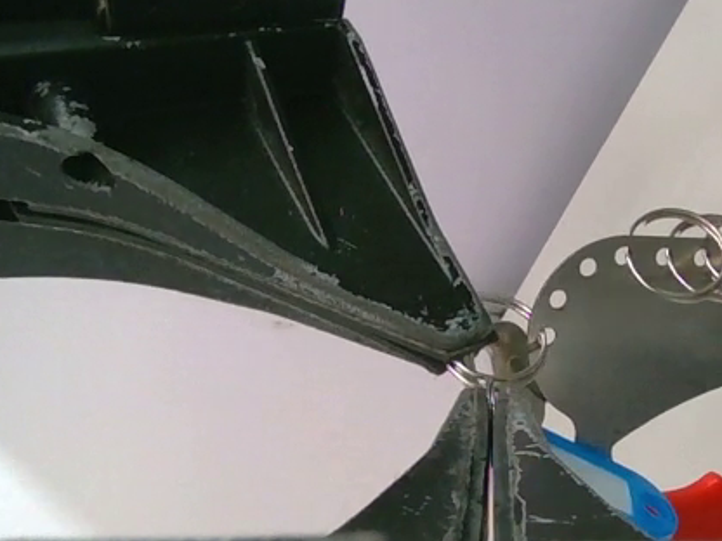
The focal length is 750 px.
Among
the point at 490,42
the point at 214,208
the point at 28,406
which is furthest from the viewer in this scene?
the point at 28,406

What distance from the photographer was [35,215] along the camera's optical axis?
0.16 meters

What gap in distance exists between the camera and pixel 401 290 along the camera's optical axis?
5.97 inches

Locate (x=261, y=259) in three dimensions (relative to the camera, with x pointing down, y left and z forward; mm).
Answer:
(-2, 18, 150)

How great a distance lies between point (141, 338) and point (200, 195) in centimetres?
83.5

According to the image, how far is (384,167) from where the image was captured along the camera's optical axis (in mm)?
168

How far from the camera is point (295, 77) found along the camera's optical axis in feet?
0.57

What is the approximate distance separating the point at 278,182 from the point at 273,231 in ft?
0.04

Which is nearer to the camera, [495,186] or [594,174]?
[594,174]

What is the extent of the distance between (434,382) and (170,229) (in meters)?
0.88

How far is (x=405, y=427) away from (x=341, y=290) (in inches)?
32.71

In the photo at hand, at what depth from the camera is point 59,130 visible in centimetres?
14.6

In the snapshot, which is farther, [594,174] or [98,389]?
[98,389]

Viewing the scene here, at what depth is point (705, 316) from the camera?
15.4 centimetres

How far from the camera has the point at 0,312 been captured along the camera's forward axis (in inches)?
37.01

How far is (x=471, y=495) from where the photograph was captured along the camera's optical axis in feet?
0.29

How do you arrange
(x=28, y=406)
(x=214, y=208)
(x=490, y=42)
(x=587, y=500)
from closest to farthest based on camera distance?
(x=587, y=500) < (x=214, y=208) < (x=490, y=42) < (x=28, y=406)

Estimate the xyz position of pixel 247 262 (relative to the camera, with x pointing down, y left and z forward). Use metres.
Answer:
(-0.001, 0.021, 0.152)

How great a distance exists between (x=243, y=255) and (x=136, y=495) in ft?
2.46

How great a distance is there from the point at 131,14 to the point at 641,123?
2.221 ft

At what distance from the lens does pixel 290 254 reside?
0.15m

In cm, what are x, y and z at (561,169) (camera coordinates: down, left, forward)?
(-12.9, -25.4, 92.3)

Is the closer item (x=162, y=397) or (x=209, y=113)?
(x=209, y=113)
